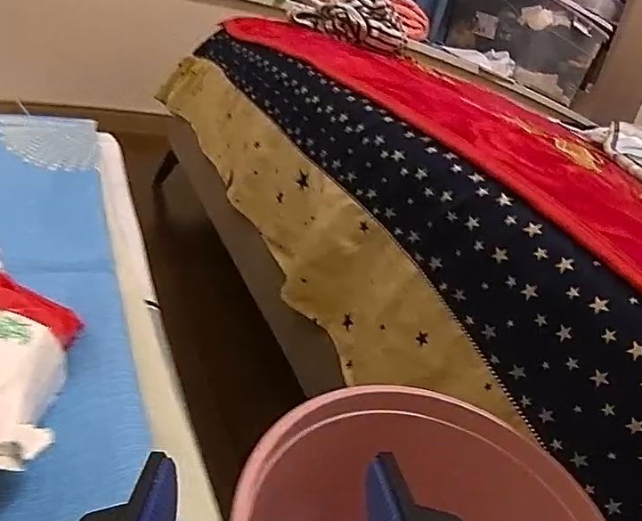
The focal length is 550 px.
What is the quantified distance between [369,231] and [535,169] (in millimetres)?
167

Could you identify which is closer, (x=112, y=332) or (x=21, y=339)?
(x=21, y=339)

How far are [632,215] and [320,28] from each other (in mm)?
708

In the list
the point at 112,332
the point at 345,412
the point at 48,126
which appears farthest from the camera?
the point at 48,126

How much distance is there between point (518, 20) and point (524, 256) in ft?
7.03

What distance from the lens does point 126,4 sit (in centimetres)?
134.2

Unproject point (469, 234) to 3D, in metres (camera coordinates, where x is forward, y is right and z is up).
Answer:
(0.416, 0.115, 0.022)

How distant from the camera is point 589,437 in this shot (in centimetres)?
31.1

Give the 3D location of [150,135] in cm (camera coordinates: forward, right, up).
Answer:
(154.6, -49.4, 37.8)

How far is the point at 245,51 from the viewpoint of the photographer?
88.2 centimetres

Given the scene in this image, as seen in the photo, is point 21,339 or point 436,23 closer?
point 21,339

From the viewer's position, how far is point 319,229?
1.855ft

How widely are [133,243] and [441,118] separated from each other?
32.7cm

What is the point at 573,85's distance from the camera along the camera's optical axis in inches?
89.44

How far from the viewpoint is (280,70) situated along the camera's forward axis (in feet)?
2.47

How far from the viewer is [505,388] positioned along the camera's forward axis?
0.37 m

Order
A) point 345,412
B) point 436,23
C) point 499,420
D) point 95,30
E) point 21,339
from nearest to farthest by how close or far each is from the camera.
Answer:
point 21,339, point 345,412, point 499,420, point 95,30, point 436,23

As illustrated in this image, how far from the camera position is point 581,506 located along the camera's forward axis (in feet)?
0.99

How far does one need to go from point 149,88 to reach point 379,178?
1.21m

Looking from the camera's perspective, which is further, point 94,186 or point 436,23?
point 436,23

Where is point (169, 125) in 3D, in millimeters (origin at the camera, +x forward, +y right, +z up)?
(1226, -346, 323)

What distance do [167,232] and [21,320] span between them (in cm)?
97.7

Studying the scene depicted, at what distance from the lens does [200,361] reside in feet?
2.86
